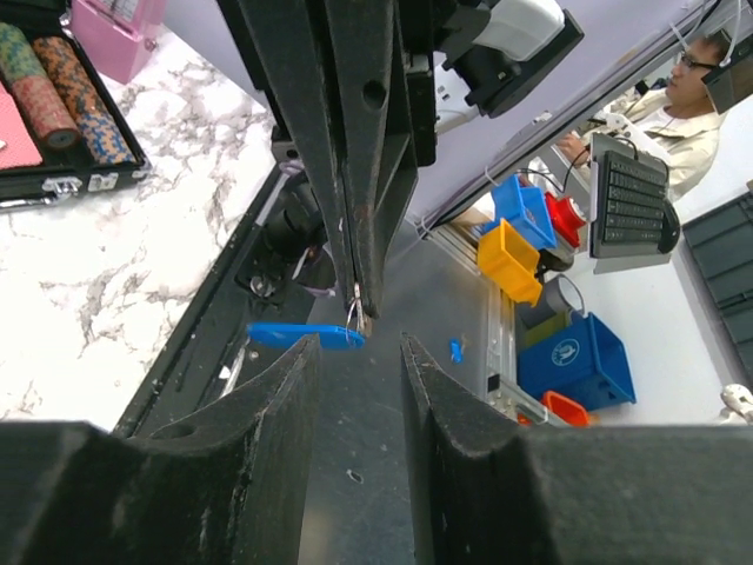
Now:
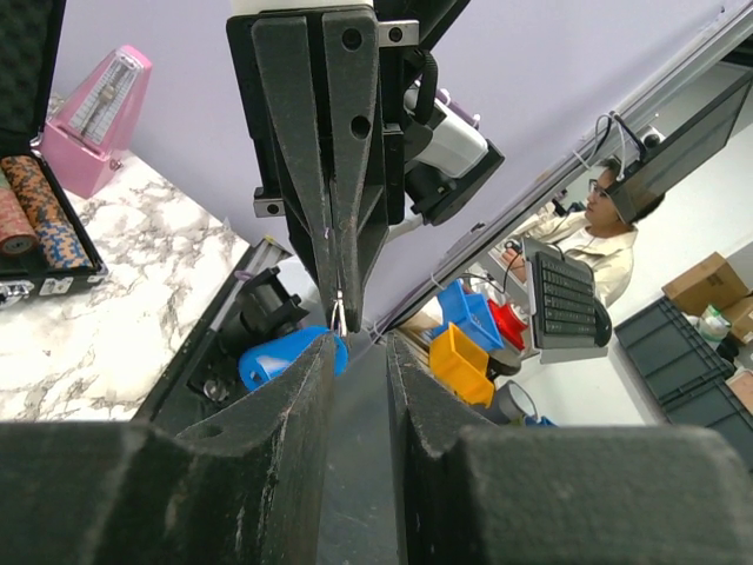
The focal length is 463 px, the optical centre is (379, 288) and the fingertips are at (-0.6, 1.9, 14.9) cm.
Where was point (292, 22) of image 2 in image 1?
out of view
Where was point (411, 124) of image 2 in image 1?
[457, 9]
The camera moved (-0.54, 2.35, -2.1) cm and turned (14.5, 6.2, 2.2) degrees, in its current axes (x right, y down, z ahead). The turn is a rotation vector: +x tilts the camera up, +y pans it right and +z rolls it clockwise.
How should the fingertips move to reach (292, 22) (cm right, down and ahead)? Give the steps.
Match in image 1: out of view, so can't triangulate
Depth by eye ≈ 17.3 cm
Right of the camera = (x − centre x) × depth / focal length = (292 − 379) × 17.3 / 463 = -3.3 cm
Down from the camera = (y − centre y) × depth / focal length = (22 − 288) × 17.3 / 463 = -9.9 cm
Offset = (right, down, depth) − fingertips = (-3.3, -9.9, 17.3) − (-0.6, 1.9, 14.9) = (-2.7, -11.8, 2.4) cm
If I closed now, would that point be between the fingertips? no
